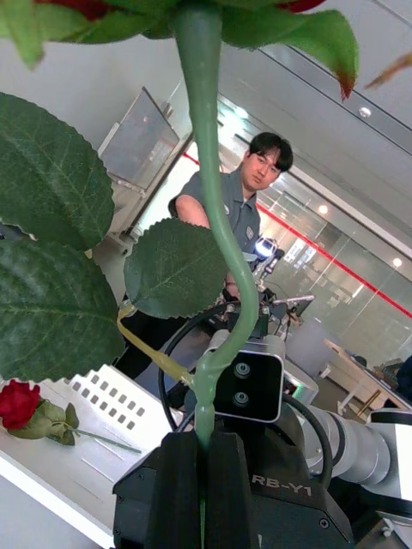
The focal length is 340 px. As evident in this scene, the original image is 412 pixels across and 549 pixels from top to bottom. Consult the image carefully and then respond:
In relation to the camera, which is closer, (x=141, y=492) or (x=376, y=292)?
(x=141, y=492)

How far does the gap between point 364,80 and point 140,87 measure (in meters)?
2.131

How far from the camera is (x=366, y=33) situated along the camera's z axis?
91.24 inches

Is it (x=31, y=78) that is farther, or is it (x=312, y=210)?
(x=312, y=210)

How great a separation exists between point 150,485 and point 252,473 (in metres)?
0.052

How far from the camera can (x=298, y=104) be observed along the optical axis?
3661mm

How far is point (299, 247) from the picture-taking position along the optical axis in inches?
207.45

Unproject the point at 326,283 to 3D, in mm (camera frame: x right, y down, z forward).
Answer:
(1899, 139, 5221)

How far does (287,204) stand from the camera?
17.364ft

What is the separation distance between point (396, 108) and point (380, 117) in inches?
8.81

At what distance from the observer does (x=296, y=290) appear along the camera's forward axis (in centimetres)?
531.5

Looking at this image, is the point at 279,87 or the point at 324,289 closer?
the point at 279,87

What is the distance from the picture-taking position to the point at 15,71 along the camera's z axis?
2.130m

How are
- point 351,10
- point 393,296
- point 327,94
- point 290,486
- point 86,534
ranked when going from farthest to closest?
1. point 393,296
2. point 327,94
3. point 351,10
4. point 86,534
5. point 290,486

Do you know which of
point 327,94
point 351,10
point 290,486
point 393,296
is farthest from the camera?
point 393,296

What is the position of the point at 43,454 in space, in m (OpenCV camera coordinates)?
(-0.283, 0.317, 0.587)

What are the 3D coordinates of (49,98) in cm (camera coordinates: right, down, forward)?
(-116.4, -132.9, 250.5)

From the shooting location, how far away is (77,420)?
0.679 m

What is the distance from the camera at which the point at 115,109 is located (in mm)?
3310

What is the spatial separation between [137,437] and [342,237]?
5.023 meters

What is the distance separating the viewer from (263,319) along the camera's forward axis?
0.608ft

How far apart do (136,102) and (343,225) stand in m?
3.425

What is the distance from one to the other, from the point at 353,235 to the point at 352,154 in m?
1.579
